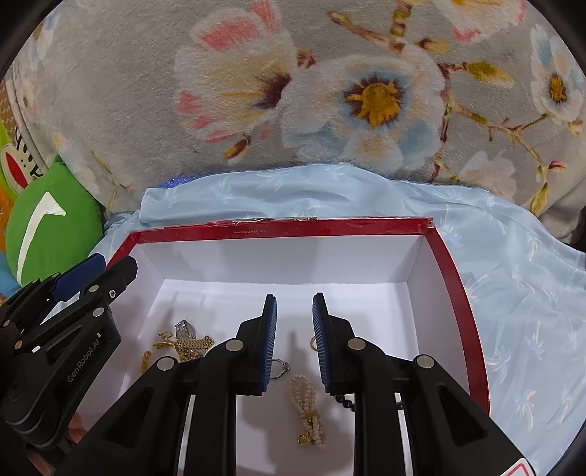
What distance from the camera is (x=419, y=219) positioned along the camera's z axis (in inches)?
6.68

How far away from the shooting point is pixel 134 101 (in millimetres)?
216

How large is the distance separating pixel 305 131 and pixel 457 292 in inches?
9.79

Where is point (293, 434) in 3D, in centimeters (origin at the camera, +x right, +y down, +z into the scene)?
(-0.1, 15.5, 14.0)

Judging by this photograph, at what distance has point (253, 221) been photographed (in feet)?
0.637

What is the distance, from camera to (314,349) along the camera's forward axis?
194mm

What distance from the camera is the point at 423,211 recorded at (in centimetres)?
23.0

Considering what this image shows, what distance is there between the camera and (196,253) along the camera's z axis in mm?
230

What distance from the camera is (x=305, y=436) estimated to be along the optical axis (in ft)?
0.442

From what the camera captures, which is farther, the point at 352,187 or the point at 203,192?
the point at 203,192

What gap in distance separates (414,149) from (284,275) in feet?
0.785

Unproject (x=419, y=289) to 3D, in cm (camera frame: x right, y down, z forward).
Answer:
(11.8, 4.1, 18.8)

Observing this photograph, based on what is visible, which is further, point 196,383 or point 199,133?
point 199,133

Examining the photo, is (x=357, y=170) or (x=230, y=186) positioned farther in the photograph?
(x=230, y=186)

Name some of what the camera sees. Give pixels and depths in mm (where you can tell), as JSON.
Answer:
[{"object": "red-rimmed white cardboard box", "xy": [286, 231], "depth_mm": 197}, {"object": "cream pearl bracelet", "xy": [307, 406]}]

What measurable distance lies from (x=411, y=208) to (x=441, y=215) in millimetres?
42

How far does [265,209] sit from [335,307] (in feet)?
0.507

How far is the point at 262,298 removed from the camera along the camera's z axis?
0.791 feet
